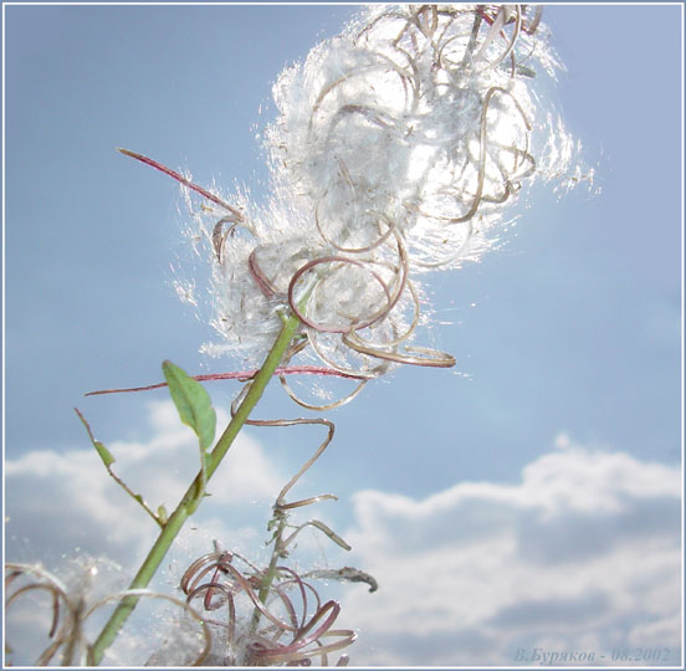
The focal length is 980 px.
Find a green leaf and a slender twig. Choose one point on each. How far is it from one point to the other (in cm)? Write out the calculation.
Green leaf: at (192, 404), depth ≈ 24.1 cm
Slender twig: at (193, 490), depth ≈ 25.0 cm
Offset in the image plane ≈ 2.3 cm
Depth offset = 25.0 - 24.1 = 0.9 cm
Distance = sqrt(offset in the image plane^2 + depth offset^2) = sqrt(2.3^2 + 0.9^2) = 2.5 cm
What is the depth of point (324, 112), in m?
0.291
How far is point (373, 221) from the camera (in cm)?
28.3
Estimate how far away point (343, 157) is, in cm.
28.2
